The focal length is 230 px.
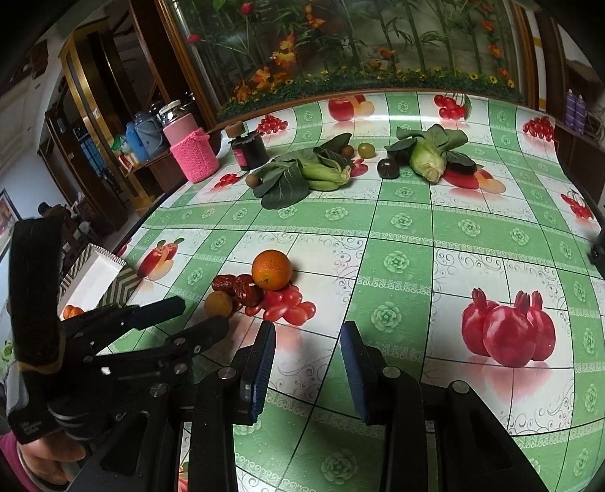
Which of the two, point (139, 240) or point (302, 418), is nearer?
point (302, 418)

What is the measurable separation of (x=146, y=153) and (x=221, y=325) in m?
1.803

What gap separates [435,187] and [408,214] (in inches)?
2.62

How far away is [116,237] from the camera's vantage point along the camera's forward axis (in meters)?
2.681

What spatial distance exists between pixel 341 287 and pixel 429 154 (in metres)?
0.191

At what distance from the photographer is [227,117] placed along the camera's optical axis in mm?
1242

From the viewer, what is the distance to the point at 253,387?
0.223 feet

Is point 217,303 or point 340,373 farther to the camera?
point 217,303

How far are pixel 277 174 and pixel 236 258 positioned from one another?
5.15 inches

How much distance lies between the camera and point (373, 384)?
6.8cm

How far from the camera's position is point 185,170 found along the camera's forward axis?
1.461 feet

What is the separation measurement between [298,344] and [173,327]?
5.12 inches

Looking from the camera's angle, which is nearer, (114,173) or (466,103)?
(466,103)

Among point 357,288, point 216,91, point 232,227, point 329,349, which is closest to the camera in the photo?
point 329,349

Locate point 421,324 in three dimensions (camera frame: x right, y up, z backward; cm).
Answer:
(8.0, -5.1, -13.6)

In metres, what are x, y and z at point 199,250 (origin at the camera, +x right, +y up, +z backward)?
(-0.126, -0.003, -0.269)

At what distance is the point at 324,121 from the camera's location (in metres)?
0.436

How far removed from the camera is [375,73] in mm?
870

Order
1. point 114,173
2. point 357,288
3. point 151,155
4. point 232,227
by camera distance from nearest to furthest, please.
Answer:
1. point 357,288
2. point 232,227
3. point 151,155
4. point 114,173

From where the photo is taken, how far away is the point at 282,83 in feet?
3.392

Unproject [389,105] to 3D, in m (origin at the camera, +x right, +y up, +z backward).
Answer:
(0.159, 0.267, -0.362)

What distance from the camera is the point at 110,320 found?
128mm

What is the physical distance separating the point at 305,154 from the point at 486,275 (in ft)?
0.905
